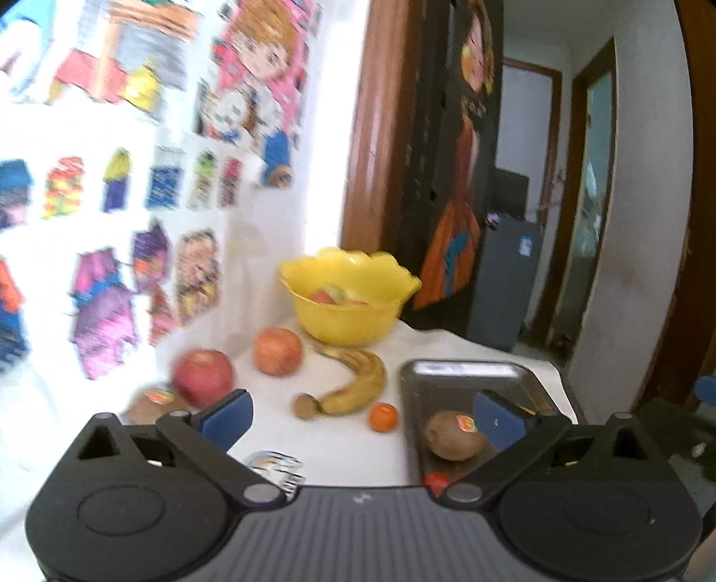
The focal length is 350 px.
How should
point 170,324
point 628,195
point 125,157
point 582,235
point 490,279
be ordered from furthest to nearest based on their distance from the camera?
point 582,235 → point 490,279 → point 628,195 → point 170,324 → point 125,157

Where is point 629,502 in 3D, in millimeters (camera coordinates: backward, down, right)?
(-39, 38, 50)

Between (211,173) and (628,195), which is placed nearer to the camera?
(211,173)

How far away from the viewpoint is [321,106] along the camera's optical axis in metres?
0.58

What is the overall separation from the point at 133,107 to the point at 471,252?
1332mm

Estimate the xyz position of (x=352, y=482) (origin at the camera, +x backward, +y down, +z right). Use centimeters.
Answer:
(-27.9, 17.3, -0.6)

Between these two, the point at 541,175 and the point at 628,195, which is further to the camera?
the point at 541,175

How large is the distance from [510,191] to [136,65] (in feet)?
7.55

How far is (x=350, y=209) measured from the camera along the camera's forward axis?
2.068 feet

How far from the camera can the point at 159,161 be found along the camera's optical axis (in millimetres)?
271

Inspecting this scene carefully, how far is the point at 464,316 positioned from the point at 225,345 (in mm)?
1309

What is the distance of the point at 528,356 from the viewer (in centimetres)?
206.5

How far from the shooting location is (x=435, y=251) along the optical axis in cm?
103.0

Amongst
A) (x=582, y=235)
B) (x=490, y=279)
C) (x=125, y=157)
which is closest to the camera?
(x=125, y=157)

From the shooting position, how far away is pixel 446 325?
4.467 ft

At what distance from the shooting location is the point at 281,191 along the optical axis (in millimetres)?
534

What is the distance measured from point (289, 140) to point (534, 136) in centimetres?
225.1

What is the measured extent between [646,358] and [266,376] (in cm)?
116.8

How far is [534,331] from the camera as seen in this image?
2.31 m

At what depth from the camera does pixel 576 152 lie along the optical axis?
1921mm

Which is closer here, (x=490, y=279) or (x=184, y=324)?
(x=184, y=324)

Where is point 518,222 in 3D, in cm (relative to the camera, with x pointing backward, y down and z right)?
(-179.2, -40.1, 90.6)

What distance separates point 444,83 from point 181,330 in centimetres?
89.4
